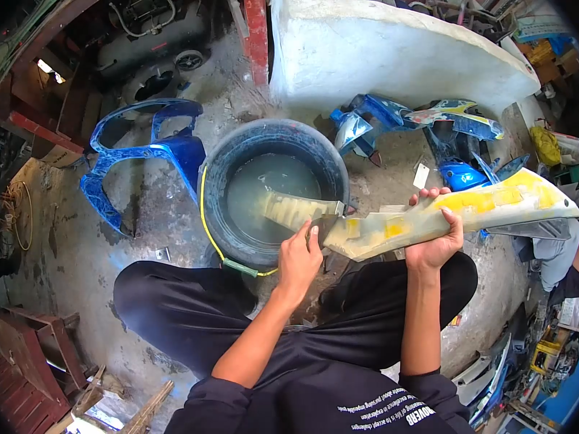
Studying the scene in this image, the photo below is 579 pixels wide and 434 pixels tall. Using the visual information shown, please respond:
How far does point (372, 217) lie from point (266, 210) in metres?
0.320

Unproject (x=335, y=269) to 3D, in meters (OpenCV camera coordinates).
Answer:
(0.153, 0.174, 0.714)

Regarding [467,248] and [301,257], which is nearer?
[301,257]

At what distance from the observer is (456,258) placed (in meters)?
0.314

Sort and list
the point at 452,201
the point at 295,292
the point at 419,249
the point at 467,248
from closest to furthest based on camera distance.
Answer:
1. the point at 452,201
2. the point at 419,249
3. the point at 295,292
4. the point at 467,248

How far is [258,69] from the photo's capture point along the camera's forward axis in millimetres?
591

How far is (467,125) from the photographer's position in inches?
23.43

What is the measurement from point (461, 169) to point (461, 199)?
58.7 centimetres

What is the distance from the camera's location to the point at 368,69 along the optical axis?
0.467 meters

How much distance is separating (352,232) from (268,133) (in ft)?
1.020

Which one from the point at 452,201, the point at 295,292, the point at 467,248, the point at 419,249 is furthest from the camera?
the point at 467,248

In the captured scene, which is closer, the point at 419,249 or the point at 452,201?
the point at 452,201

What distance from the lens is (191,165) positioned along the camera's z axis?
0.521m

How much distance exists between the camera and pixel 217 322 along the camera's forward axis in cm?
34.8

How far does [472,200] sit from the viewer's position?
0.774 ft

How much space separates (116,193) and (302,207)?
77.7 cm

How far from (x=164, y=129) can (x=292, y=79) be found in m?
0.557

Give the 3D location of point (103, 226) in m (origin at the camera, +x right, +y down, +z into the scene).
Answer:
(-0.784, 0.034, 0.695)

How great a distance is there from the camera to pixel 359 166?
73.0cm

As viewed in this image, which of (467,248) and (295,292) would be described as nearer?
(295,292)

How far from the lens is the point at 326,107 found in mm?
665

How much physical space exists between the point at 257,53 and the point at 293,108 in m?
0.211

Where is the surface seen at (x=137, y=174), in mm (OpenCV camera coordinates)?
(-599, -174, 718)
